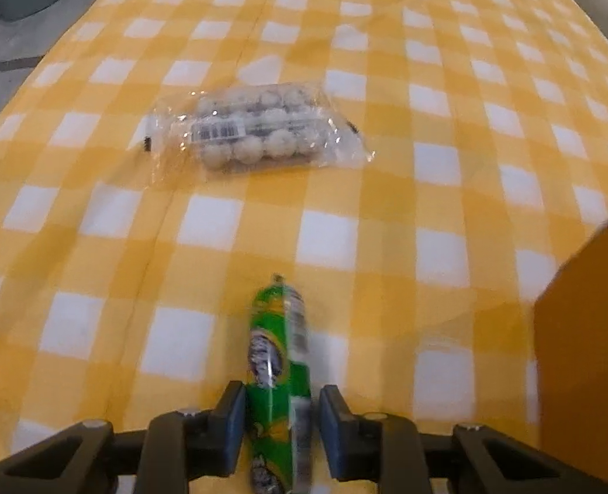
Along the viewing direction, how far away is the surface at (323, 475)?
13.3 centimetres
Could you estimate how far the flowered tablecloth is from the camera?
Flowered tablecloth not found
What's the range from the camera to the surface at (489, 443)?
8.0 centimetres
is the yellow checked tablecloth seen at (408, 44) further away than 13 centimetres from cam
Write 1 for yes and 0 for no.
1
Of the green sausage stick and the surface at (371, 99), which sits deeper in the scene?
The surface at (371, 99)
